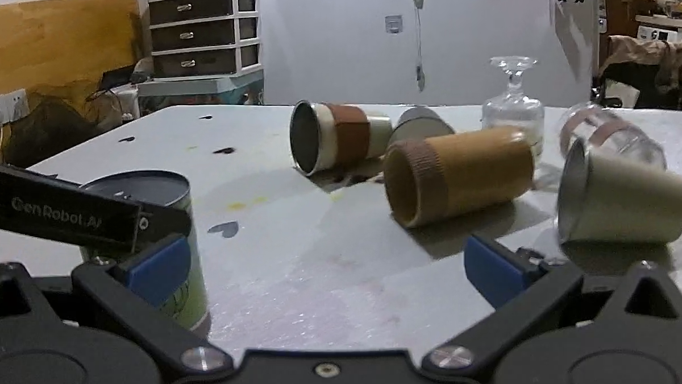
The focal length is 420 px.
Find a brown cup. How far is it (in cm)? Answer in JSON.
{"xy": [458, 178], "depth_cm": 31.6}
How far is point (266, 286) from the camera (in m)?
0.276
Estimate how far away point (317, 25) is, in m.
1.372
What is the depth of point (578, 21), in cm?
112.3
